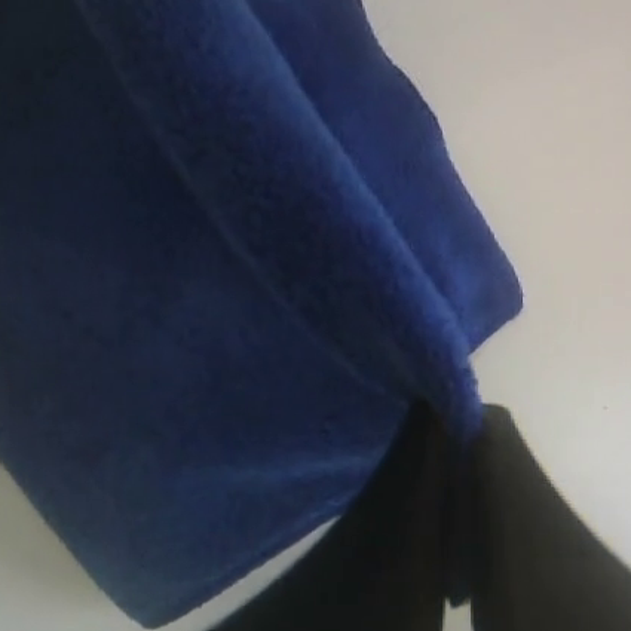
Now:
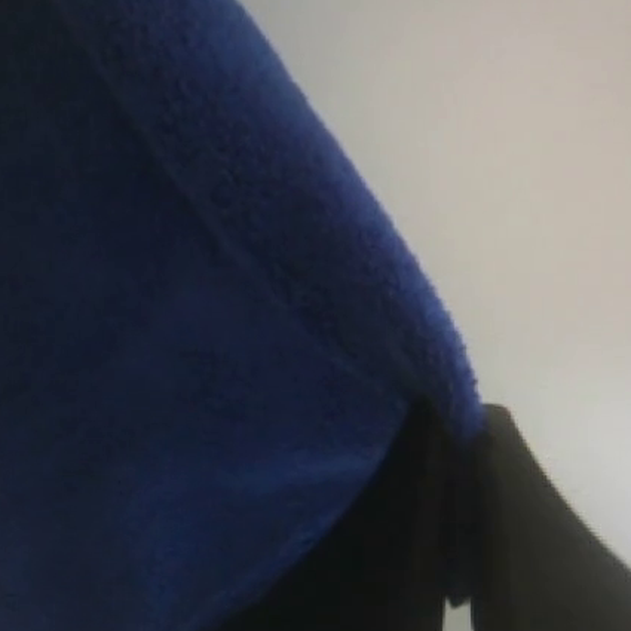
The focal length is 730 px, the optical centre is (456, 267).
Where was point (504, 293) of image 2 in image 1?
[579, 237]
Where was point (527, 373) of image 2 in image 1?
[595, 299]
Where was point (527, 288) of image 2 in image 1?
[597, 235]
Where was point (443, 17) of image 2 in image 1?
[540, 25]
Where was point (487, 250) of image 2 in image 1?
[568, 203]
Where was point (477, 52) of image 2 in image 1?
[564, 53]
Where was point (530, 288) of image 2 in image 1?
[599, 235]
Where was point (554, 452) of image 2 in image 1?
[613, 360]
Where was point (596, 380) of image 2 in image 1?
out of view
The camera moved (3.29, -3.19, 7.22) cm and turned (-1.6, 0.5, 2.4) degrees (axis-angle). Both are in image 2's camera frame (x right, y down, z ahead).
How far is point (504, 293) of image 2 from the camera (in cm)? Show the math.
Match in image 1: (579, 237)
Lens distortion: small
Corrected for the turn = (579, 237) rotated by (1.6, -0.5, -2.4) degrees = (571, 212)
Shift in y = 212 - 293 = -81 px
Pixels from centre = 212 - 267 = -55 px
Depth = (focal length * move down - pixels from centre * move ahead) / shift = (730 * (-3.19) - (-55) * 7.22) / (-81) = (-2328.7 - (-397.1)) / (-81) = -1931.6 / (-81) = 23.8 cm
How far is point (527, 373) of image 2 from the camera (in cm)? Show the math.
Match in image 1: (595, 299)
Lens distortion: small
Corrected for the turn = (595, 299) rotated by (1.6, -0.5, -2.4) degrees = (589, 273)
Shift in y = 273 - 373 = -100 px
Pixels from centre = 273 - 267 = 6 px
Depth = (focal length * move down - pixels from centre * move ahead) / shift = (730 * (-3.19) - 6 * 7.22) / (-100) = (-2328.7 - 43.32) / (-100) = -2372.02 / (-100) = 23.7 cm
